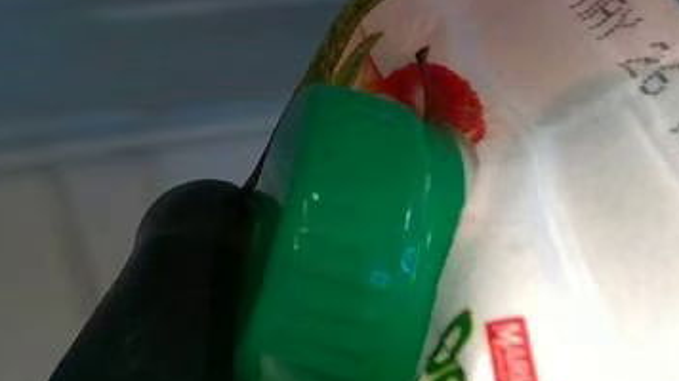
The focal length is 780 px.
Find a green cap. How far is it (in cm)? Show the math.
Location: (361, 183)
Endpoints: (256, 232), (436, 282)
Apparent span = √((436 − 256)² + (282 − 232)²) = 187 px
Physical span ≈ 1.5 cm
Depth = focal length × physical span ÷ apparent span = 780 × 1.5 ÷ 187 = 6.3 cm
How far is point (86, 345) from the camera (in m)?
0.064
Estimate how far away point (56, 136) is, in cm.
24.1
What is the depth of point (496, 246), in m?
0.063
